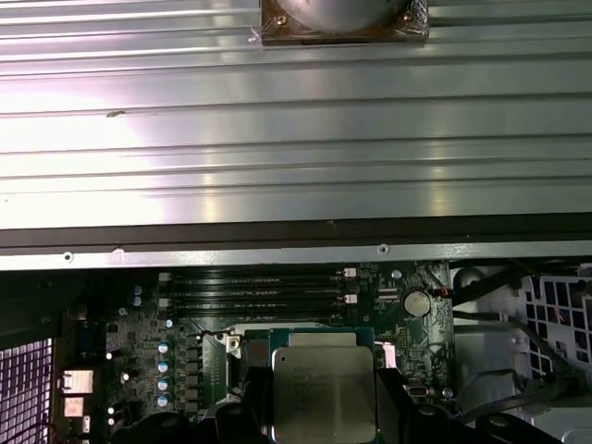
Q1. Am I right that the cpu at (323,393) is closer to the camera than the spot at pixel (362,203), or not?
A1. yes

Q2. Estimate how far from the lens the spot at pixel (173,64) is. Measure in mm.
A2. 357 mm

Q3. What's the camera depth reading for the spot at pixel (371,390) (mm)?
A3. 139 mm

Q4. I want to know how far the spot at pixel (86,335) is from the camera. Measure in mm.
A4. 297 mm

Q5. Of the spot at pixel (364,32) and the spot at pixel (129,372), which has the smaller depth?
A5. the spot at pixel (129,372)

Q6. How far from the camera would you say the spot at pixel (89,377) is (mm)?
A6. 272 mm

